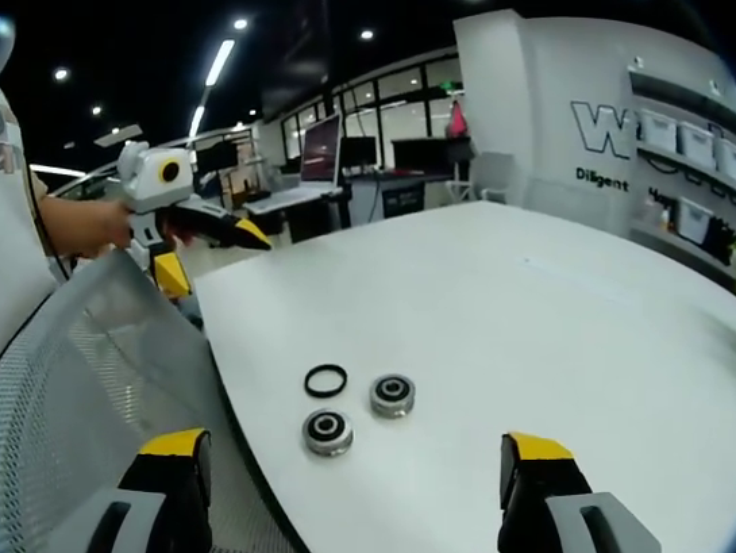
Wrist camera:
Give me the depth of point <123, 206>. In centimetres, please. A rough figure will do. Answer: 23 centimetres from the camera.
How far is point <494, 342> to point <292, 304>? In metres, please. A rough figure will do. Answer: That's roughly 0.30 metres.
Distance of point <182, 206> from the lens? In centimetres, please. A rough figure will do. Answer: Depth: 27 centimetres.
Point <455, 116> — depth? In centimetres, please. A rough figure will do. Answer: Around 195 centimetres.
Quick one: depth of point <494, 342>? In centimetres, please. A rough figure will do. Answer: Maybe 32 centimetres.
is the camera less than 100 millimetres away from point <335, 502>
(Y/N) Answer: N
